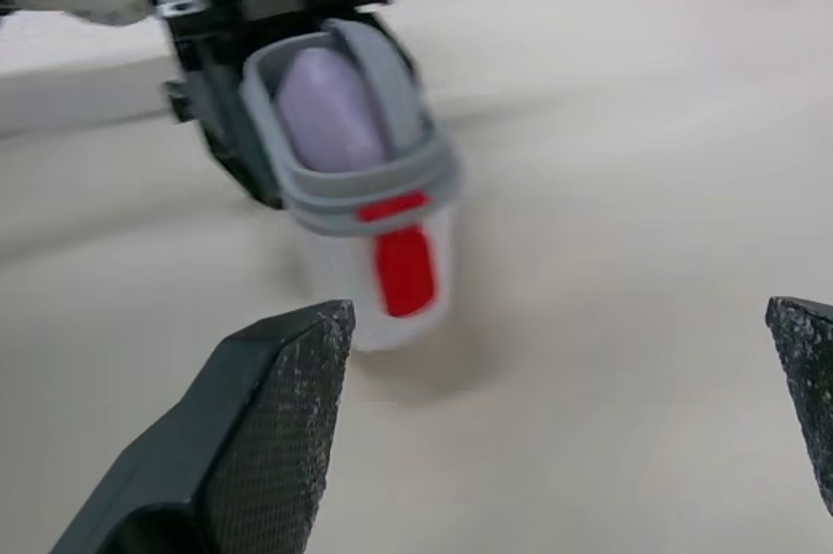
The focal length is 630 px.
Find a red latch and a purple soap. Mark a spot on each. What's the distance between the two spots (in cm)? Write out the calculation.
Red latch: pixel (406, 272), depth ≈ 16.7 cm
Purple soap: pixel (324, 101), depth ≈ 16.3 cm
Gap across the image ≈ 4.9 cm
Depth gap = 16.7 − 16.3 = 0.4 cm
Straight-line distance = √(gap across the image² + depth gap²) = √(4.9² + 0.4²) = 4.9 cm
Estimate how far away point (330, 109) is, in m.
0.162
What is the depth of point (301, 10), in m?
0.198
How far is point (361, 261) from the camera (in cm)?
16.3
